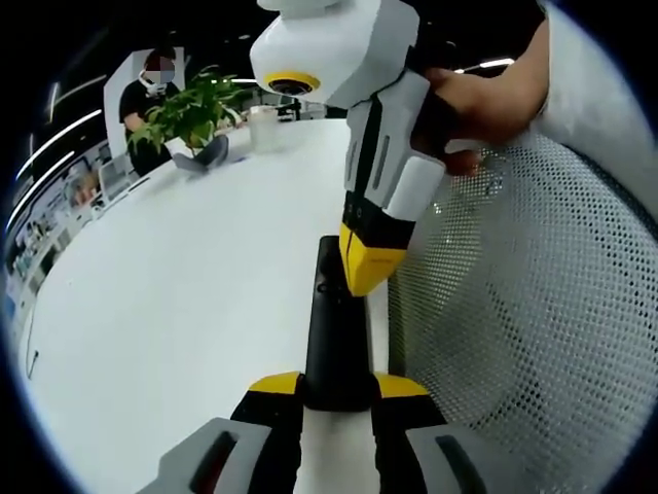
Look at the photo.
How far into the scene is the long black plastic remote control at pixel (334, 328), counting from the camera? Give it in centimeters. 13.8 centimeters
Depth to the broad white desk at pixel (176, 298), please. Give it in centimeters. 17.1 centimeters
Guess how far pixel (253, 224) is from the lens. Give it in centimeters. 25.9 centimeters
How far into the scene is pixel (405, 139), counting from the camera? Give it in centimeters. 6.5 centimeters
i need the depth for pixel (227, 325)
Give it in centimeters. 15.4 centimeters
